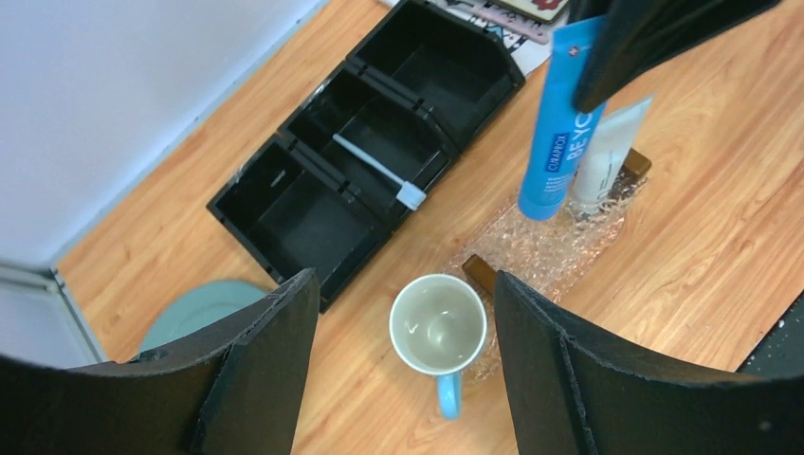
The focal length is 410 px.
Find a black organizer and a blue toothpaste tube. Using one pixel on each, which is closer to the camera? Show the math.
Black organizer: at (423, 84), depth: about 55.2 cm
Blue toothpaste tube: at (565, 125), depth: about 19.8 cm
Depths: 19.8 < 55.2
Answer: blue toothpaste tube
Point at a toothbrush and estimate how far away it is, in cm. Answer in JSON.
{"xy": [411, 196], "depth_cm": 43.9}
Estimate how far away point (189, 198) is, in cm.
58.4
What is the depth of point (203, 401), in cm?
6.4
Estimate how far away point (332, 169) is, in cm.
44.8
